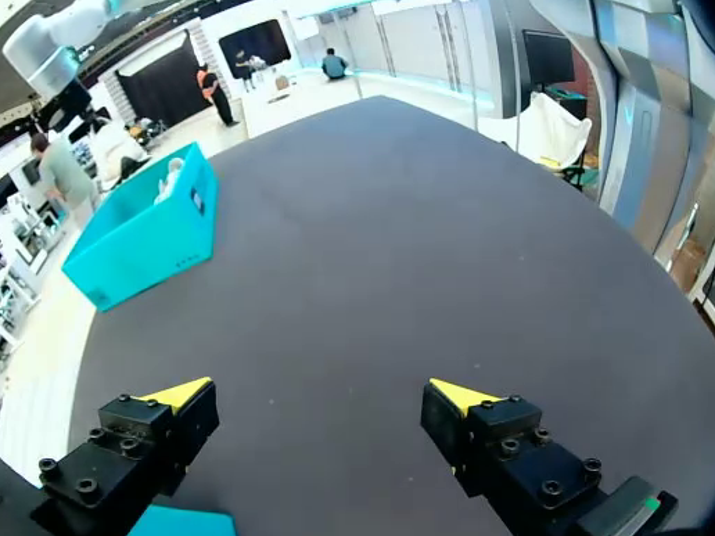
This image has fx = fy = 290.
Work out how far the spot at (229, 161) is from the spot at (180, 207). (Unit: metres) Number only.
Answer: 0.495
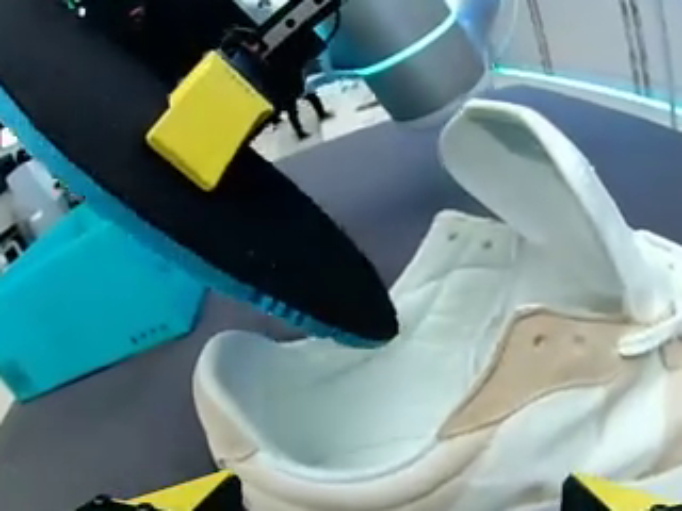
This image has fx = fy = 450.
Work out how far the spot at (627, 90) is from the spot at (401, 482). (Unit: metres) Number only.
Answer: 4.273
